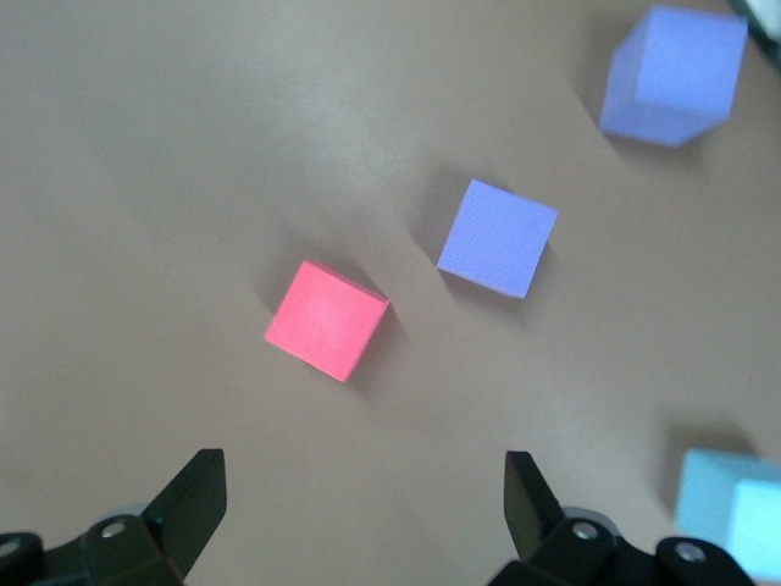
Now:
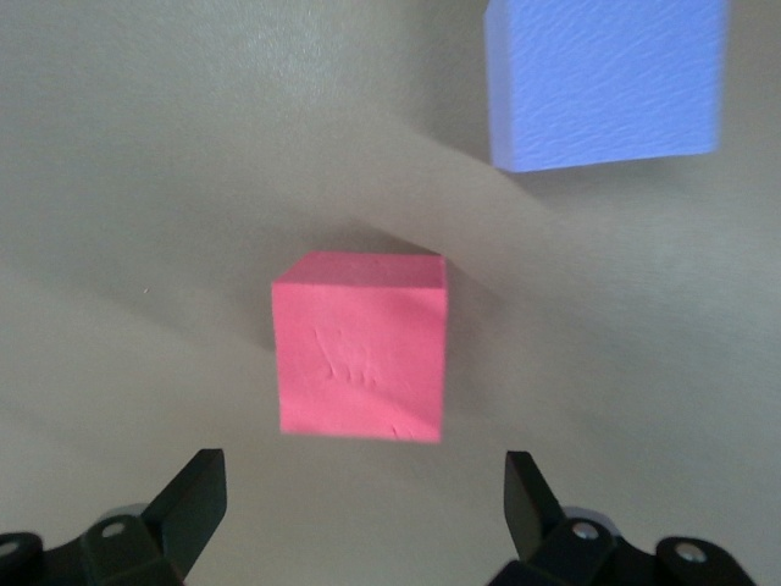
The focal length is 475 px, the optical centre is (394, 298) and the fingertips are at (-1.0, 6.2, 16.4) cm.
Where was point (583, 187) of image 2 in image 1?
[476, 300]
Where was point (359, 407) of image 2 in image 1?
[311, 343]
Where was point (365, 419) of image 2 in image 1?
[311, 351]
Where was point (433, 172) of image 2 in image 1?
[405, 255]
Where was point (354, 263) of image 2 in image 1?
[344, 277]
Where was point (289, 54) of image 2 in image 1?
[363, 163]
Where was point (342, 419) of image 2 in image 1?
[299, 346]
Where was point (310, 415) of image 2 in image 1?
[284, 336]
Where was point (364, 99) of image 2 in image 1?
[388, 202]
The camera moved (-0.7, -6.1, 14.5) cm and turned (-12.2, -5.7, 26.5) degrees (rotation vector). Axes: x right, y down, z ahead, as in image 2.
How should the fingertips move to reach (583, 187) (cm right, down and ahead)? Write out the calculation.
Same point in image 1: (476, 300)
Lens distortion: small
Without the rotation = (476, 300) rotated by (12.2, 5.7, -26.5) degrees = (495, 149)
Disparity in x = 495 - 583 = -88 px
Pixels from centre = 495 - 394 = 101 px
Depth = (focal length * move right - pixels from centre * move ahead) / disparity = (475 * (-0.7) - 101 * 14.5) / (-88) = (-332.5 - 1464.5) / (-88) = -1797 / (-88) = 20.4 cm
Right of the camera = (x - centre x) * depth / focal length = (583 - 394) * 20.4 / 475 = 8.1 cm
Down from the camera = (y - centre y) * depth / focal length = (187 - 298) * 20.4 / 475 = -4.8 cm
From the fingertips = (right, down, depth) - fingertips = (8.1, -4.8, 20.4) - (-1.0, 6.2, 16.4) = (9.1, -11.0, 4.0) cm
Between the fingers? no
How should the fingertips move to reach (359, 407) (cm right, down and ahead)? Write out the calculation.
Same point in image 1: (311, 343)
Lens distortion: small
Without the rotation = (311, 343) rotated by (12.2, 5.7, -26.5) degrees = (363, 266)
Disparity in y = 266 - 407 = -141 px
Pixels from centre = 266 - 298 = -32 px
Depth = (focal length * move down - pixels from centre * move ahead) / disparity = (475 * (-6.1) - (-32) * 14.5) / (-141) = (-2897.5 - (-464)) / (-141) = -2433.5 / (-141) = 17.3 cm
Right of the camera = (x - centre x) * depth / focal length = (359 - 394) * 17.3 / 475 = -1.3 cm
Down from the camera = (y - centre y) * depth / focal length = (407 - 298) * 17.3 / 475 = 4.0 cm
From the fingertips = (right, down, depth) - fingertips = (-1.3, 4.0, 17.3) - (-1.0, 6.2, 16.4) = (-0.3, -2.2, 0.9) cm
Between the fingers? no
